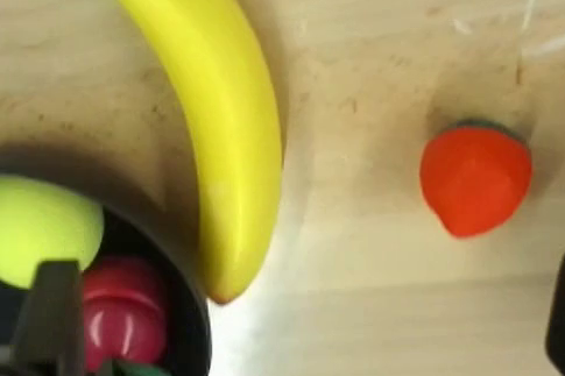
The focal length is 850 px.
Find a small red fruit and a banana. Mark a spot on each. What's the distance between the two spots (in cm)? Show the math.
Small red fruit: pixel (475, 178), depth ≈ 33.1 cm
Banana: pixel (232, 120), depth ≈ 33.3 cm
Difference across the image ≈ 9.7 cm
Depth difference = 33.3 − 33.1 = 0.2 cm
Total distance = √(difference across the image² + depth difference²) = √(9.7² + 0.2²) = 9.7 cm
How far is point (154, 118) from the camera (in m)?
0.379
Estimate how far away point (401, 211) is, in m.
0.384
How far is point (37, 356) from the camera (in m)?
0.119
